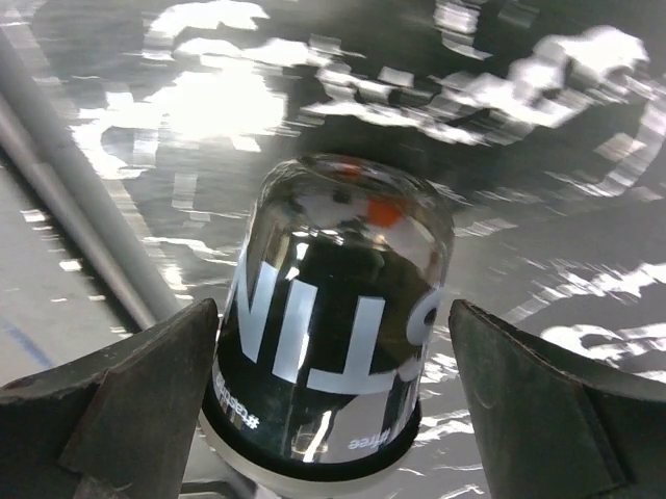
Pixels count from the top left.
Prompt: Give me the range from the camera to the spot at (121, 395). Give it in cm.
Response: 8.2cm or so.

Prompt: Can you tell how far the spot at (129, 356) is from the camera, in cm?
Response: It's roughly 9.2cm from the lens.

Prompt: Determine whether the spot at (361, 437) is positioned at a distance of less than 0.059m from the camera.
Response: no

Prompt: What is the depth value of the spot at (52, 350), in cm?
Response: Somewhere near 23.0cm.

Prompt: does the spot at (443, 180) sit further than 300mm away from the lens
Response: no

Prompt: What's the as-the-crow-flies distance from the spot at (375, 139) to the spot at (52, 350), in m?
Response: About 0.216m.

